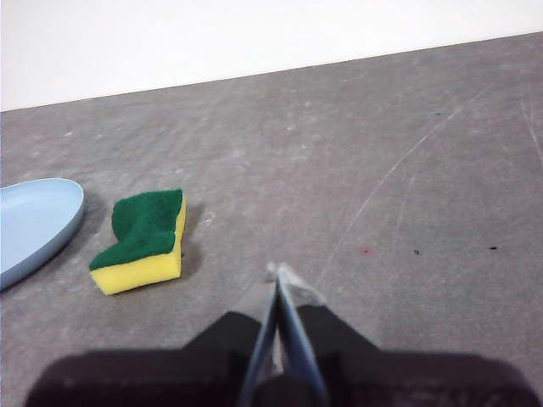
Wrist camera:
Is it the case that point (482, 339) lies farther from the camera than point (6, 81)? (Y/N)
Answer: N
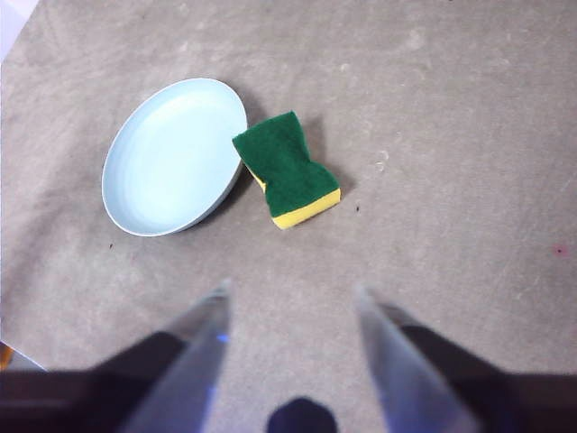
Is it the case that point (41, 118) lies farther from the camera than point (551, 41)? (Y/N)
Answer: Y
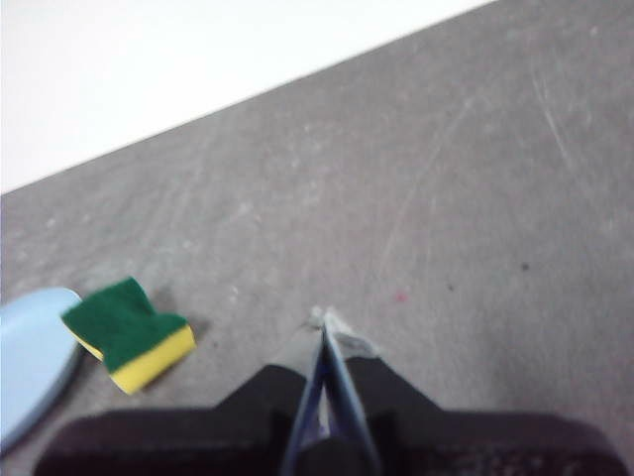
Is it the case that point (605, 108) lies farther from the camera than point (491, 68)? (Y/N)
Answer: N
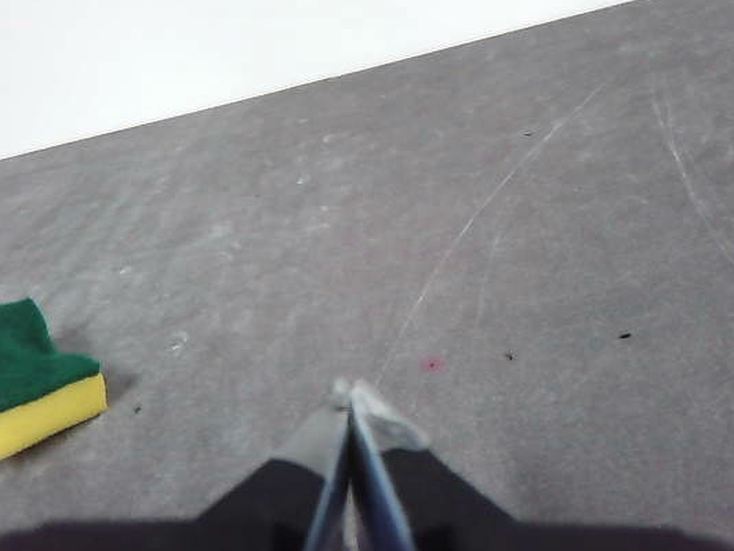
Is it the case that point (278, 232) lies farther from the camera than point (60, 460)? (Y/N)
Answer: Y
